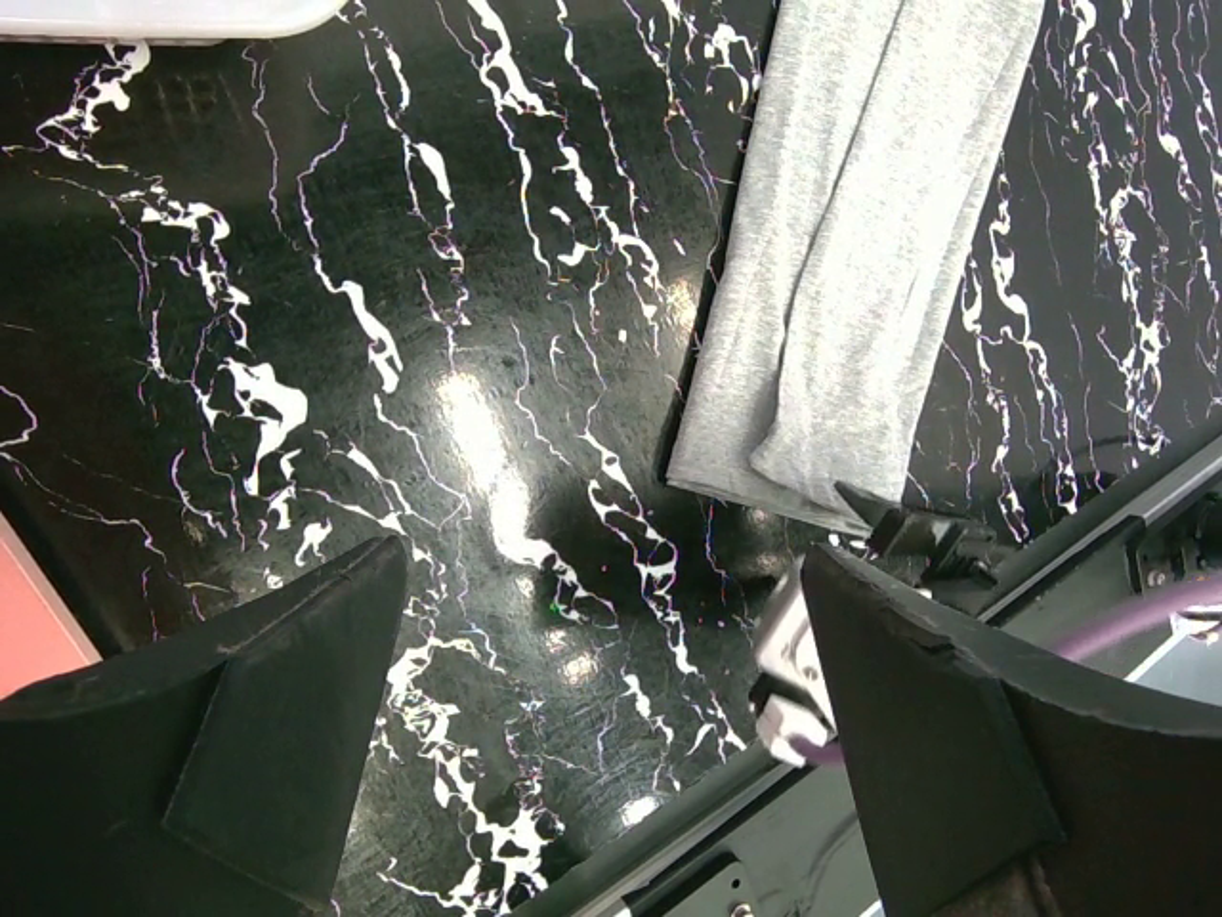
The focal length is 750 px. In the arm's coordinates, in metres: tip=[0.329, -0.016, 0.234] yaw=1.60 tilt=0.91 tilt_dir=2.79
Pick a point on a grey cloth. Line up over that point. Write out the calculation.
Grey cloth: at (888, 96)
Going straight down, the gripper lands at: (403, 487)
Error right in the picture: about 0.287 m
Error up in the picture: about 0.235 m
Picture right, in the arm's axes = (cos(yaw), sin(yaw)) = (cos(1.60), sin(1.60)) = (-0.029, 1.000)
Picture up, in the arm's axes = (-sin(yaw), cos(yaw)) = (-1.000, -0.029)
Move = error right * picture right + error up * picture up = 0.287 * (-0.029, 1.000) + 0.235 * (-1.000, -0.029) = (-0.243, 0.280) m
Target = tip + move = (0.329, -0.016) + (-0.243, 0.280) = (0.086, 0.264) m
Distance to move = sqrt((-0.243)^2 + 0.280^2) = 0.371 m
Already lined up (within 0.02 m)? 0.371 >= 0.02, so no
